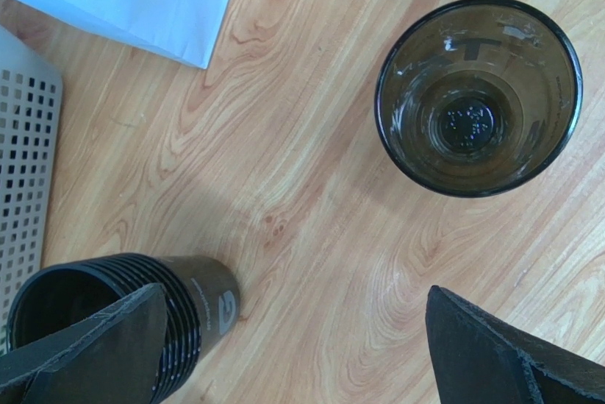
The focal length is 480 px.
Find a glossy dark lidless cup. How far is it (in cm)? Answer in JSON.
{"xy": [478, 88], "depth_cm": 29.6}
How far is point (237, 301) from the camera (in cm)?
34.2
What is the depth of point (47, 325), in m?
0.272
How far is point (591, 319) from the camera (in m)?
0.292
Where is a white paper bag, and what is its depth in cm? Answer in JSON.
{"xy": [155, 9], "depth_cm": 27.8}
